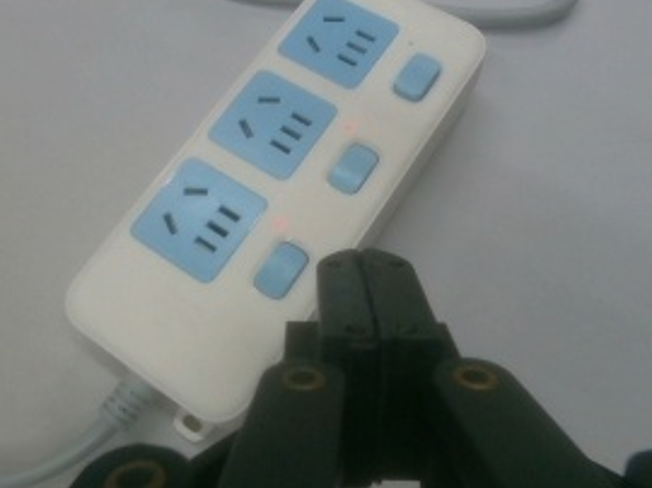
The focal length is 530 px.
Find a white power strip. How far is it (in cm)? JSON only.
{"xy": [283, 182], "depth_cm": 17.4}
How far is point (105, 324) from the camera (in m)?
0.161
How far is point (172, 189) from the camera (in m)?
0.175
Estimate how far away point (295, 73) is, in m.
0.188
